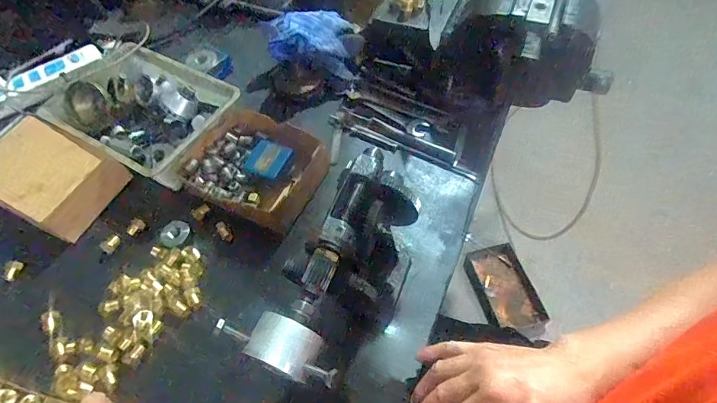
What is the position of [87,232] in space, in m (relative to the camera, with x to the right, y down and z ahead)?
(-0.350, 0.039, 0.525)

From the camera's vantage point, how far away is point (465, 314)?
1.004 m

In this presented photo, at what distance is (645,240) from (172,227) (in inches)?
42.36

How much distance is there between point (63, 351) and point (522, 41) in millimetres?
655

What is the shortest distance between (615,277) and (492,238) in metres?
0.308

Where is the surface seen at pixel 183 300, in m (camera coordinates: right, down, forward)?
(-0.200, 0.114, 0.466)

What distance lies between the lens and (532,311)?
1036 millimetres

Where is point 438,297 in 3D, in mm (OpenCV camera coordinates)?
(92, 110, 467)

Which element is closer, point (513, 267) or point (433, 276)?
point (433, 276)

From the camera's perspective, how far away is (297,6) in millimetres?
712

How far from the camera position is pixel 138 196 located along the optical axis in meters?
0.539

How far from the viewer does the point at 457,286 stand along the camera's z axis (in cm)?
105.8

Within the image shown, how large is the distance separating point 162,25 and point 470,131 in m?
0.632

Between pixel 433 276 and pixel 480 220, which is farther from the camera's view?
pixel 480 220

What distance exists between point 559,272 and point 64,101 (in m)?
1.111

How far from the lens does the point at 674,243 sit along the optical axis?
3.312 feet

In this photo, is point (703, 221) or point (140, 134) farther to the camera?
point (703, 221)

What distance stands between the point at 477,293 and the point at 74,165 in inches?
35.41

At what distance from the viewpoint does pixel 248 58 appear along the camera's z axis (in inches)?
25.78

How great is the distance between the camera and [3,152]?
0.549m

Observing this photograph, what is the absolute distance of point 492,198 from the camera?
43.96 inches

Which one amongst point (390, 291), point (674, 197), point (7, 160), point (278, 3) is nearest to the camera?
point (390, 291)

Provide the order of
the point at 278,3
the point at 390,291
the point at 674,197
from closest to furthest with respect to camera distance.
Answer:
1. the point at 390,291
2. the point at 278,3
3. the point at 674,197
